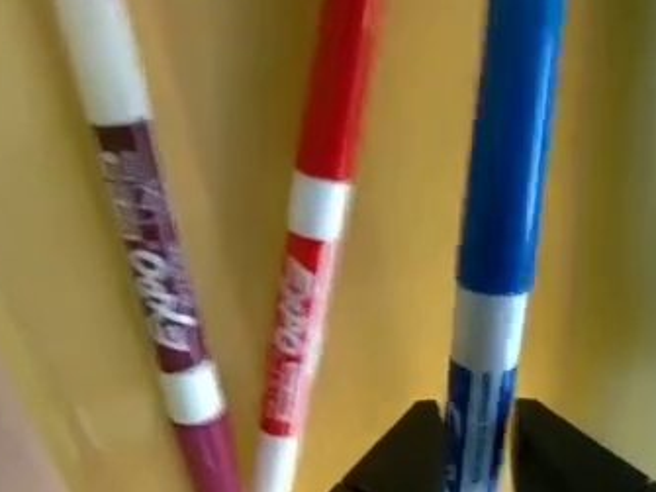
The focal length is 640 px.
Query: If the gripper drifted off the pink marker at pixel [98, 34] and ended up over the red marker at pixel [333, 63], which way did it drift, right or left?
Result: Right.
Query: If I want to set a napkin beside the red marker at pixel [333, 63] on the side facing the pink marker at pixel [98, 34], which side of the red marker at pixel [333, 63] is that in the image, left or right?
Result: Left.
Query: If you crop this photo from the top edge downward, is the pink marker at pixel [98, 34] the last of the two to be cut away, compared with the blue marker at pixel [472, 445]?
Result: No.
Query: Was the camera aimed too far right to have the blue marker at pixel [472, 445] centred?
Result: No.
